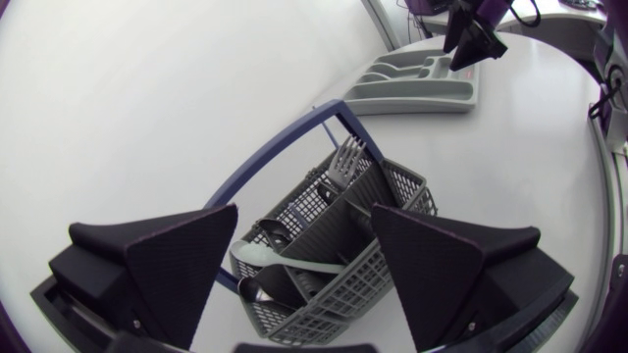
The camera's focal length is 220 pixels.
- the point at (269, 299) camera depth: 0.216 m
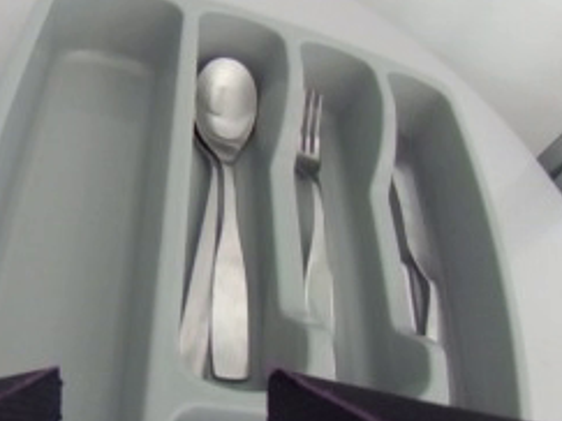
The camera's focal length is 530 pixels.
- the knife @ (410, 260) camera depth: 0.322 m
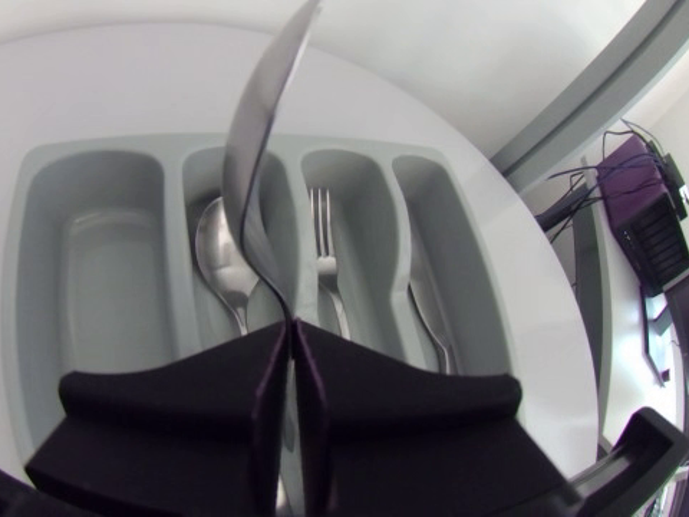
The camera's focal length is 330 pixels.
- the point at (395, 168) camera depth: 0.223 m
